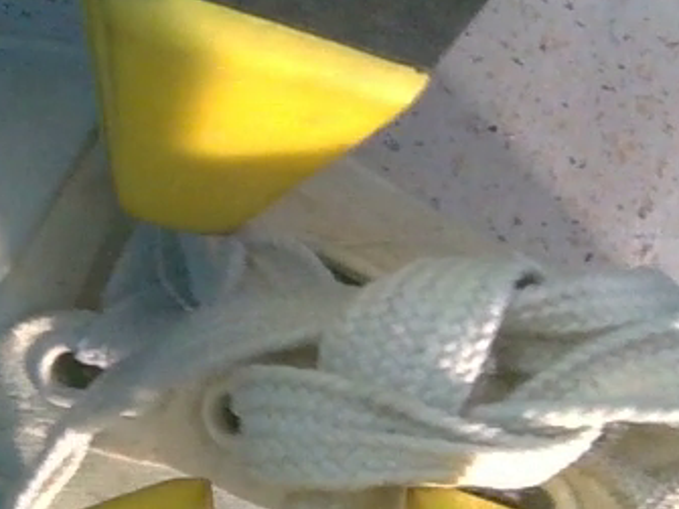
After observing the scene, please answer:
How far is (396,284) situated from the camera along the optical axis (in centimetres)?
9.1

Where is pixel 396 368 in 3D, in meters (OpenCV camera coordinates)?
(0.006, 0.013, 0.088)

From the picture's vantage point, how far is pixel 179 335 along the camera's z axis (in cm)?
11.0

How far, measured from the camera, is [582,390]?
8.9 centimetres

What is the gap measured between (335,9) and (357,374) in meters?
0.04

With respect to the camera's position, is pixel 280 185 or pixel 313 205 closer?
pixel 280 185

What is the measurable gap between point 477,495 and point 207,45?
0.193 feet

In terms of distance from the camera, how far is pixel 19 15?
0.20 m

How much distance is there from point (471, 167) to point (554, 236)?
27 mm

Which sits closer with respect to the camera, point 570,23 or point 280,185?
point 280,185

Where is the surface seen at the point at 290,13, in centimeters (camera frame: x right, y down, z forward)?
(-0.5, -2.4, 7.7)

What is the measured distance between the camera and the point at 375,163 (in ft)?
0.66

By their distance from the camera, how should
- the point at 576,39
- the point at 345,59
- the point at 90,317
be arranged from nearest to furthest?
the point at 345,59, the point at 90,317, the point at 576,39

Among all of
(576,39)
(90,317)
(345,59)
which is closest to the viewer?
(345,59)

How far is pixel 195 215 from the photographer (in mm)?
102

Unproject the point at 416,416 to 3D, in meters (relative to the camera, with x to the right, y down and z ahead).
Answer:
(0.008, 0.017, 0.086)

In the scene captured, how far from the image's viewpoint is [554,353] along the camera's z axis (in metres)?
0.09

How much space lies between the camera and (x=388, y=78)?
0.08 metres

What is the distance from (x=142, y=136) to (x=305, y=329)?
0.03m

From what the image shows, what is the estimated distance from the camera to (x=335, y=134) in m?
0.09
